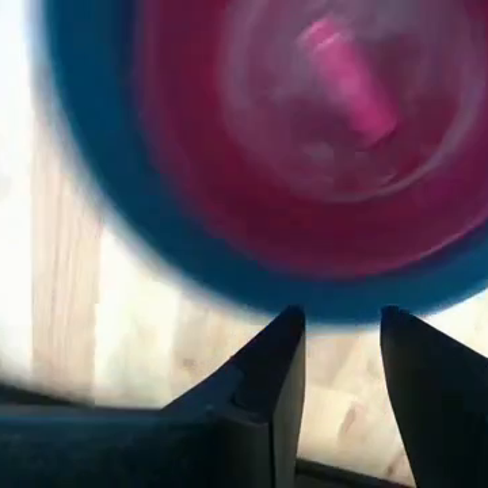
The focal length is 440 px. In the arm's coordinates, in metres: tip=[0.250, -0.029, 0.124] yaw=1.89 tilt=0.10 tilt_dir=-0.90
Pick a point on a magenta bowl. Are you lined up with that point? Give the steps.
Magenta bowl: at (358, 149)
Going straight down, the gripper lands at: (338, 189)
Offset right in the picture ~ 0.009 m
Offset up in the picture ~ 0.021 m
Picture right, in the arm's axes = (cos(yaw), sin(yaw)) = (cos(1.89), sin(1.89)) = (-0.314, 0.949)
Picture up, in the arm's axes = (-sin(yaw), cos(yaw)) = (-0.949, -0.314)
Move = offset right * picture right + offset up * picture up = 0.009 * (-0.314, 0.949) + 0.021 * (-0.949, -0.314) = (-0.023, 0.002) m
Target = tip + move = (0.250, -0.029) + (-0.023, 0.002) = (0.227, -0.027) m
Length of the move = sqrt((-0.023)**2 + 0.002**2) = 0.023 m
Lined up (within 0.02 m)? 0.023 >= 0.02, so no
